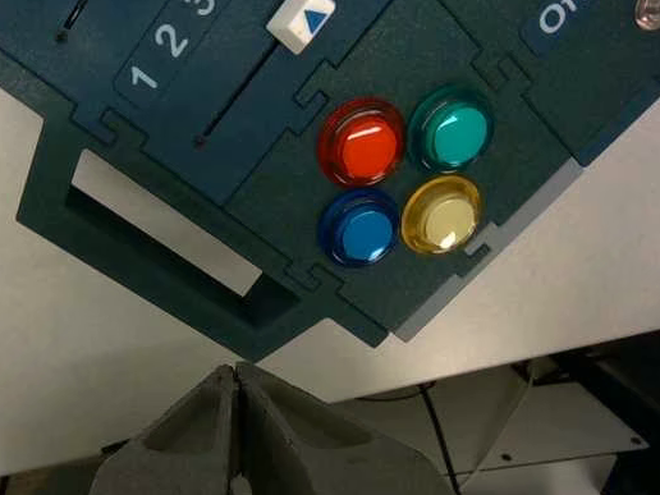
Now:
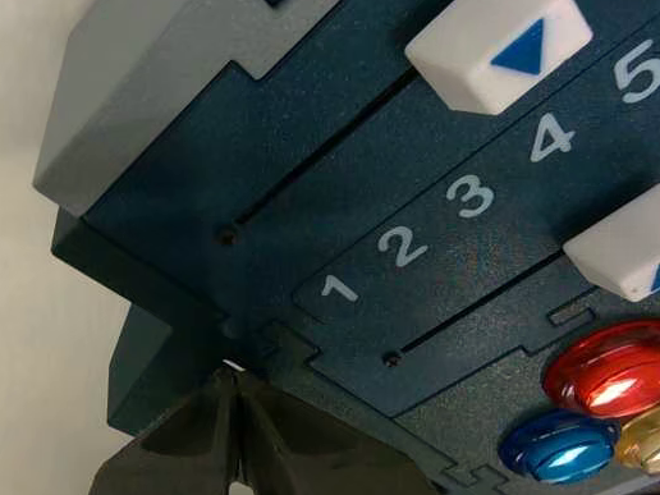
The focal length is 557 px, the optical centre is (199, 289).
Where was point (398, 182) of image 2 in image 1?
moved
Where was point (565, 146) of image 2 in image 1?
out of view
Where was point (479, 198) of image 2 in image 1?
moved
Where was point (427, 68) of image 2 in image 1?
out of view
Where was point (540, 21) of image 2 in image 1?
out of view
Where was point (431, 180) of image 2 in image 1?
moved
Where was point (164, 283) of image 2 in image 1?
moved
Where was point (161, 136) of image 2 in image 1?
out of view
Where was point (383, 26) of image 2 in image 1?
out of view
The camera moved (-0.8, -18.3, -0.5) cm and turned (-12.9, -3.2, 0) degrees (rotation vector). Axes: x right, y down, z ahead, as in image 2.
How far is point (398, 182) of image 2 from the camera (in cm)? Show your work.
In image 1: it moved, so can't triangulate
Estimated depth ≈ 9.4 cm
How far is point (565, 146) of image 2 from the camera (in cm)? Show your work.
In image 1: out of view, so can't triangulate
Estimated depth ≈ 9.1 cm
